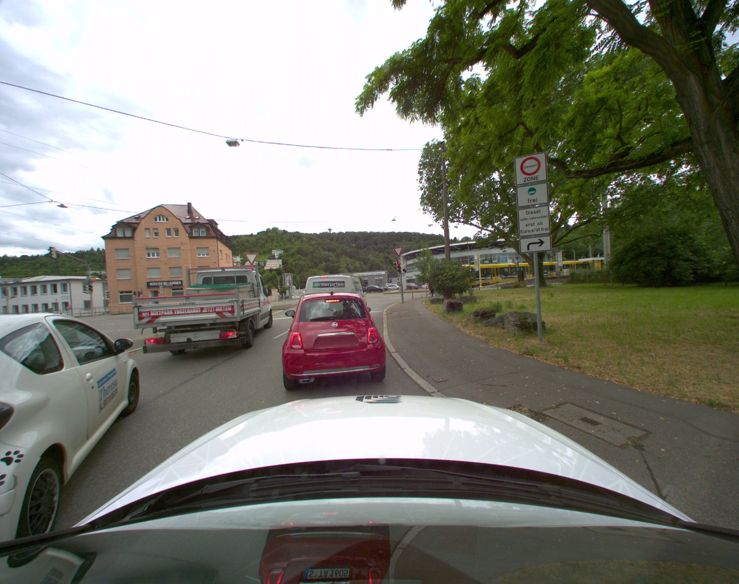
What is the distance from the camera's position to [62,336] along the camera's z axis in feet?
7.50

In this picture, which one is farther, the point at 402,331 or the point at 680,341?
the point at 402,331

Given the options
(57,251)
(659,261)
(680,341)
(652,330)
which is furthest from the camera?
(57,251)

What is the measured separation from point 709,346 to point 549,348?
2.26 metres

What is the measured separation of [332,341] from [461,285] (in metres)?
14.5

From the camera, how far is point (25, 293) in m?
50.1

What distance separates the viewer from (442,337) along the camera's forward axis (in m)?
7.33

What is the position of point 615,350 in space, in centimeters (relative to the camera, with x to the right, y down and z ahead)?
(425, 105, 487)

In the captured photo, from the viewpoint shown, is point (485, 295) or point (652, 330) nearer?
point (652, 330)

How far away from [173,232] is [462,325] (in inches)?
2065

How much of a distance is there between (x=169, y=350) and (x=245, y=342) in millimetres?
1567

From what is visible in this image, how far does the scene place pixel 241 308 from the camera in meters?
6.71

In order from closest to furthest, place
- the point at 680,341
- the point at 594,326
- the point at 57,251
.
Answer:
1. the point at 680,341
2. the point at 594,326
3. the point at 57,251

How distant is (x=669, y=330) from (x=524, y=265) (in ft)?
144

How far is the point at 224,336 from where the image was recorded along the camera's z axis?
6.47 metres

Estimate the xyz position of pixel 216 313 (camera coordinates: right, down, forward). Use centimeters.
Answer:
(-362, 53, 633)

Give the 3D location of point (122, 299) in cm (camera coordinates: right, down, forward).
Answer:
(-3963, 148, 4339)

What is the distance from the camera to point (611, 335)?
548 cm

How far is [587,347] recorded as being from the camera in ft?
16.8

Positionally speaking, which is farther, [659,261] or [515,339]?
[659,261]

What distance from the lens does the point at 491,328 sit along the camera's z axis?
7.70 m

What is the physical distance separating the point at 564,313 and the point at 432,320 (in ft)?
13.9

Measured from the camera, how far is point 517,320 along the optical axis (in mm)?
6668
